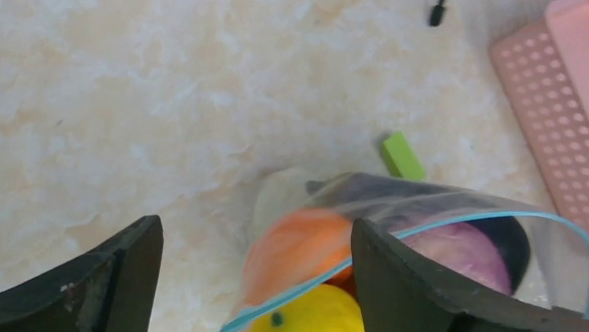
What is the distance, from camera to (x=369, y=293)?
0.398 feet

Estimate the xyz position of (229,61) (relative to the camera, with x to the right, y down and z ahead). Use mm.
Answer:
(-62, -98, 406)

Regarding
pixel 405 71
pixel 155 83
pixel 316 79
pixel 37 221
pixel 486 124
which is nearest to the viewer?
pixel 37 221

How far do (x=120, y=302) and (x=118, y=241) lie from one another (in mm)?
19

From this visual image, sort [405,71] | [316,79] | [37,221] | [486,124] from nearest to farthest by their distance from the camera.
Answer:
[37,221]
[316,79]
[405,71]
[486,124]

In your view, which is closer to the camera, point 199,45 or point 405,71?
point 199,45

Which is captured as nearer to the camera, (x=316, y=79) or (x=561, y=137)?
(x=316, y=79)

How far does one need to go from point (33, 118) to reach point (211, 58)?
0.16 m

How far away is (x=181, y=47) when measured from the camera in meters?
0.39

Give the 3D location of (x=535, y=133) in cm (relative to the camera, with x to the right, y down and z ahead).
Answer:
(27.2, -3.6, 52.0)

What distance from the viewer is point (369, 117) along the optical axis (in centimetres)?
45.6

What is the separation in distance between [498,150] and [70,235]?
45.5cm

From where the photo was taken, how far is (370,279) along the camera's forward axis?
0.400 feet

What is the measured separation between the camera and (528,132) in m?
0.53

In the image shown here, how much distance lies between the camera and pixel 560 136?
0.49 metres

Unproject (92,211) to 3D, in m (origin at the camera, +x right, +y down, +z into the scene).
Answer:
(-0.167, 0.037, 0.344)

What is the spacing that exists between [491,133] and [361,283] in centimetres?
44.1

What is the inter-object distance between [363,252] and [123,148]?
0.939ft

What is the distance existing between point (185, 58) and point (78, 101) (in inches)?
3.97

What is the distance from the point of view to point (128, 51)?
37.1cm

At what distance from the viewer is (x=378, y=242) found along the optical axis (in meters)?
0.12

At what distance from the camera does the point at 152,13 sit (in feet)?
1.26
